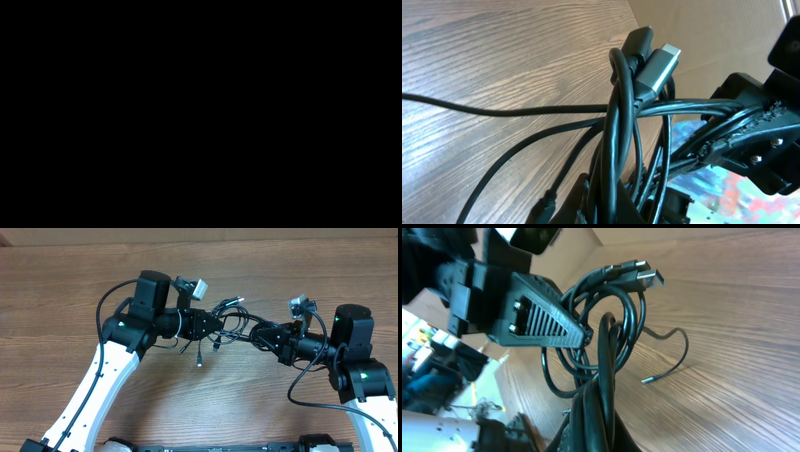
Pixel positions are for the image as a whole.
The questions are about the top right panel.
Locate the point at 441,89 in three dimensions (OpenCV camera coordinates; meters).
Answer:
(-0.228, -0.033, 0.287)

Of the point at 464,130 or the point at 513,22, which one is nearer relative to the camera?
the point at 464,130

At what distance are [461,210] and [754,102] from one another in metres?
0.36

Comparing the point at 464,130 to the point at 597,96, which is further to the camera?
the point at 597,96

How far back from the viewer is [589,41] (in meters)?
0.56

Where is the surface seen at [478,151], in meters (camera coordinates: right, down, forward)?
(-0.187, 0.060, 0.305)

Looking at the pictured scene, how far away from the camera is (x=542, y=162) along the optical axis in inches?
14.92

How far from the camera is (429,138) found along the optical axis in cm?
26.6

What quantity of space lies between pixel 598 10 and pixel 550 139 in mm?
449

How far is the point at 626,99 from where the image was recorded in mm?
79

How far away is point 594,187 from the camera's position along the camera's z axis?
0.08 m

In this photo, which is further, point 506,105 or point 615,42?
point 615,42

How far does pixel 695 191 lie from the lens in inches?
41.06

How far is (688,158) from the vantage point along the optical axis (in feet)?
0.49

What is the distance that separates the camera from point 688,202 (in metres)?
0.40

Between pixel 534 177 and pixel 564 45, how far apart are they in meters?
0.30

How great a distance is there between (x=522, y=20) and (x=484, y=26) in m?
0.08
